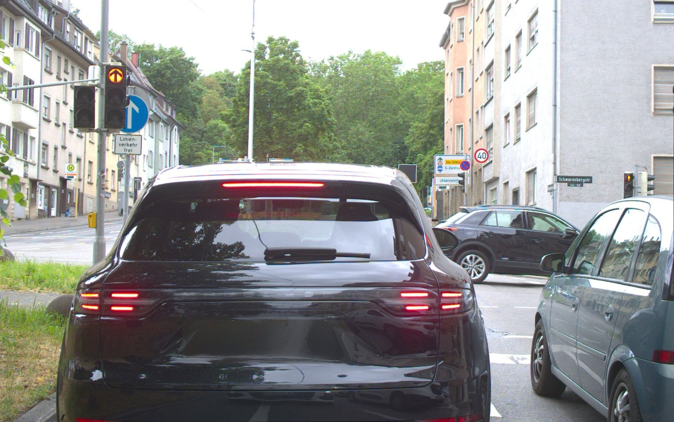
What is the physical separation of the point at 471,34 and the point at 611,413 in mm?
59112

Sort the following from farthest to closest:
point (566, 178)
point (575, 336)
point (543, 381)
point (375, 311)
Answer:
1. point (566, 178)
2. point (543, 381)
3. point (575, 336)
4. point (375, 311)

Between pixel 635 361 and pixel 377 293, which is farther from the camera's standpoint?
pixel 635 361

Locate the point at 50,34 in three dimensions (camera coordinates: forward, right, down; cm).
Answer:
(7040, -1662, -996)

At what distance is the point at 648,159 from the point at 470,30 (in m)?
30.3

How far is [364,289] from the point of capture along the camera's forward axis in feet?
16.1

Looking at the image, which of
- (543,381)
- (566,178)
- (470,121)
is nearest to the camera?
(543,381)

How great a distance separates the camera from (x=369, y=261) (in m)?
4.97

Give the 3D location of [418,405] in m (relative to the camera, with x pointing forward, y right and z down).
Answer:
(4.85, 0.34, 0.79)

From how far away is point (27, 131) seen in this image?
67514 mm

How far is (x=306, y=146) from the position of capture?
213 ft

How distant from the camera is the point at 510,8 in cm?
5037

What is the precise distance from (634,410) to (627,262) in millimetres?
1032

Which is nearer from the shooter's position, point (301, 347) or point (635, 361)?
point (301, 347)

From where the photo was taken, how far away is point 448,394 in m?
4.91

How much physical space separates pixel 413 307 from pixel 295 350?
513 mm

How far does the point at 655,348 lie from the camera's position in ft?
21.0

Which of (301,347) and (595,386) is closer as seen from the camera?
(301,347)

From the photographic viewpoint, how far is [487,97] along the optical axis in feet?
194

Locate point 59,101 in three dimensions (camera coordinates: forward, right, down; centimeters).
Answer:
(7535, -1723, -655)

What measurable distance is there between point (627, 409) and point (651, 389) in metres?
0.55

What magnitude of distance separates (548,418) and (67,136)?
71325 mm

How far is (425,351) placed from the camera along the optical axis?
498cm
